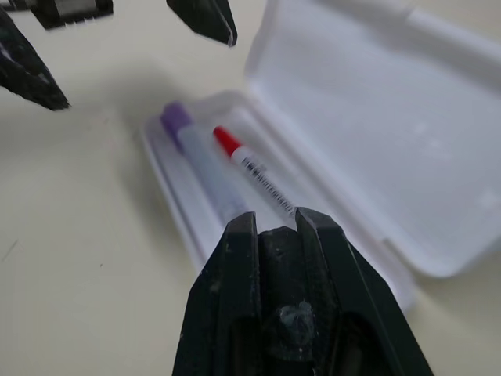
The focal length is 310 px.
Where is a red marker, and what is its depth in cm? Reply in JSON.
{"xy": [240, 154], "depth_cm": 21.1}
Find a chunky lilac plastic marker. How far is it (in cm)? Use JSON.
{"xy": [227, 201], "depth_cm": 18.7}
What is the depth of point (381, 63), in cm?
15.2
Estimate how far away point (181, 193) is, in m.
0.206
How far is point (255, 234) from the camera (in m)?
0.080
